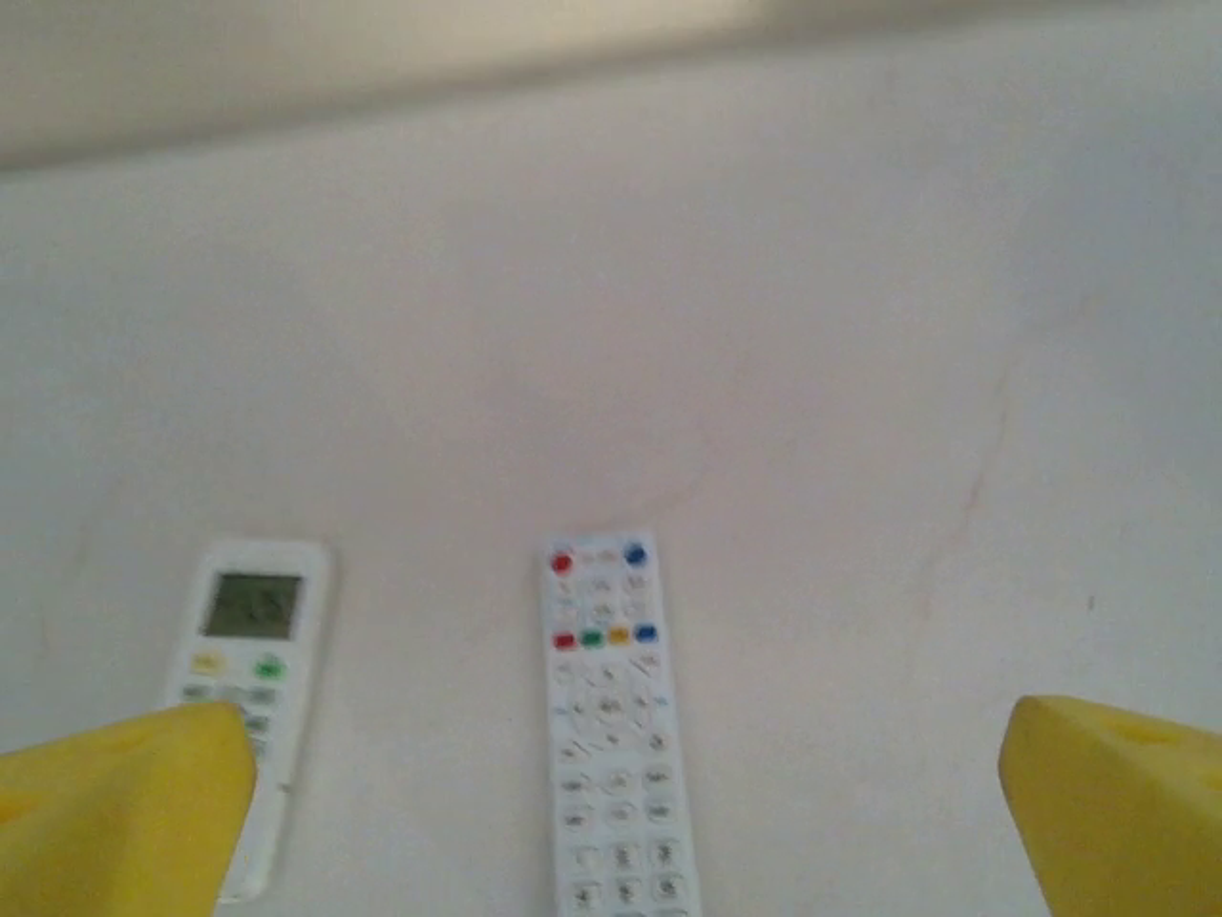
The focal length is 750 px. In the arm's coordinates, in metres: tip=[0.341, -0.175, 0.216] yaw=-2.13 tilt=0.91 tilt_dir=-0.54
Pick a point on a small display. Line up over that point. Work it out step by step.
Small display: at (254, 606)
Going straight down, the gripper lands at: (641, 801)
Gap right in the picture ≈ -0.162 m
Gap up in the picture ≈ 0.077 m
Picture right, in the arm's axes = (cos(yaw), sin(yaw)) = (cos(-2.13), sin(-2.13)) = (-0.531, -0.848)
Picture up, in the arm's axes = (-sin(yaw), cos(yaw)) = (0.848, -0.531)
Move = gap right × picture right + gap up × picture up = -0.162 × (-0.531, -0.848) + 0.077 × (0.848, -0.531) = (0.151, 0.096) m
Target = tip + move = (0.341, -0.175) + (0.151, 0.096) = (0.492, -0.079) m
Length of the move = √(0.151² + 0.096²) = 0.179 m
Lined up before moving (within 0.02 m)? 0.179 ≥ 0.02, so no
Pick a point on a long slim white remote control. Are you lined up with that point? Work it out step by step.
Long slim white remote control: at (611, 736)
Going straight down, the gripper lands at: (641, 801)
Gap right in the picture ≈ -0.011 m
Gap up in the picture ≈ 0.023 m
Picture right, in the arm's axes = (cos(yaw), sin(yaw)) = (cos(-2.13), sin(-2.13)) = (-0.531, -0.848)
Picture up, in the arm's axes = (-sin(yaw), cos(yaw)) = (0.848, -0.531)
Move = gap right × picture right + gap up × picture up = -0.011 × (-0.531, -0.848) + 0.023 × (0.848, -0.531) = (0.025, -0.003) m
Target = tip + move = (0.341, -0.175) + (0.025, -0.003) = (0.366, -0.178) m
Length of the move = √(0.025² + (-0.003)²) = 0.025 m
Lined up (within 0.02 m)? 0.025 ≥ 0.02, so no
